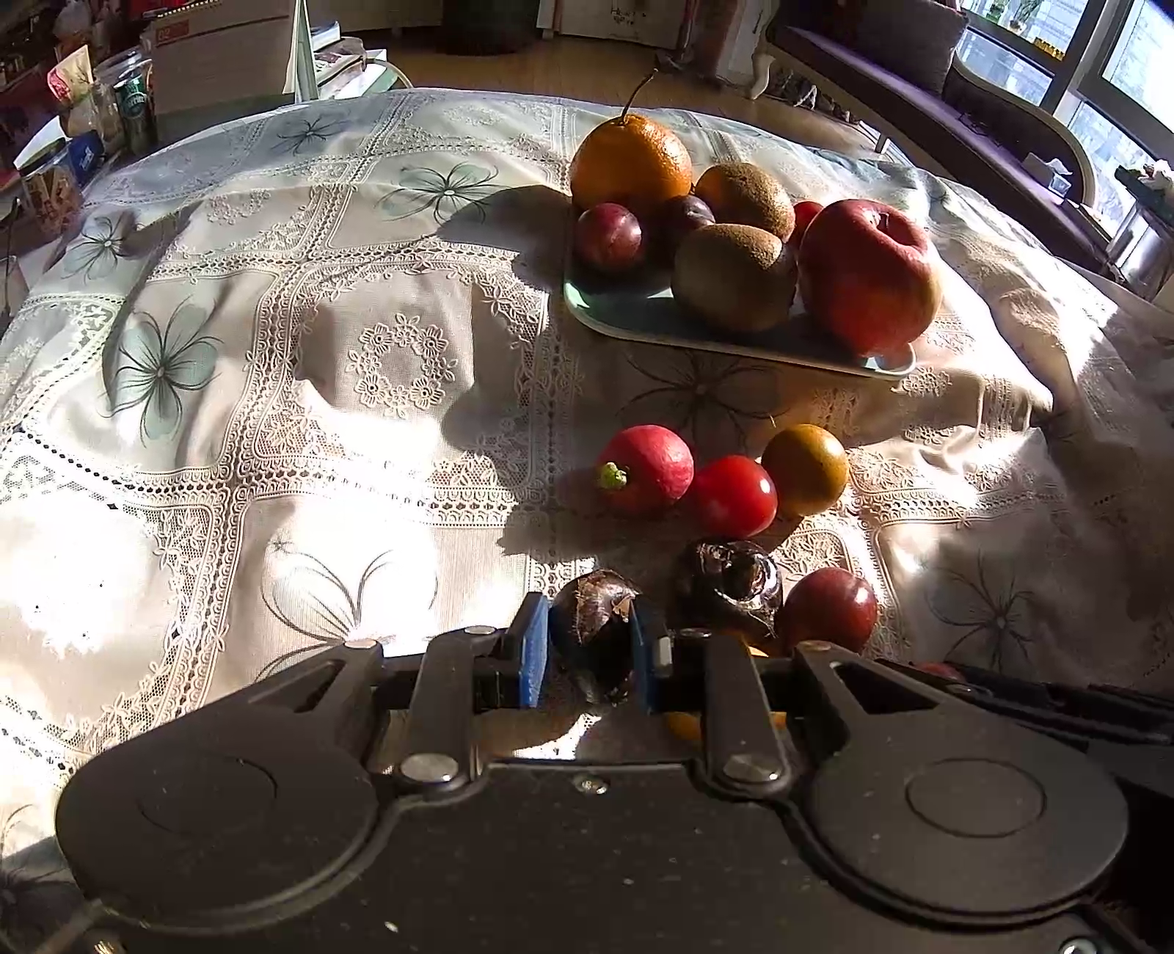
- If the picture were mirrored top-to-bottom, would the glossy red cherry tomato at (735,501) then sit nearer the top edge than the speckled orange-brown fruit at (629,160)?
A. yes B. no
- A
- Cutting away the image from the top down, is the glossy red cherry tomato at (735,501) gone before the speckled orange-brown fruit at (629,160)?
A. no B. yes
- A
